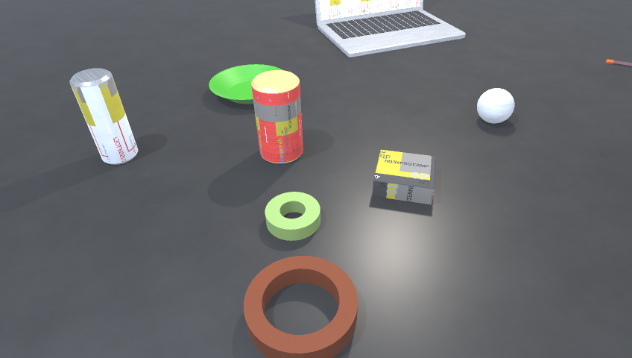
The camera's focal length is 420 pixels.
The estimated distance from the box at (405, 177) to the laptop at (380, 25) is 62.3 cm.
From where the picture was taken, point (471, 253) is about 48.2 cm away.
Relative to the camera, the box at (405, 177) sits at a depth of 54.9 cm.
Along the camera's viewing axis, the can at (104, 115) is 57.9 cm out.
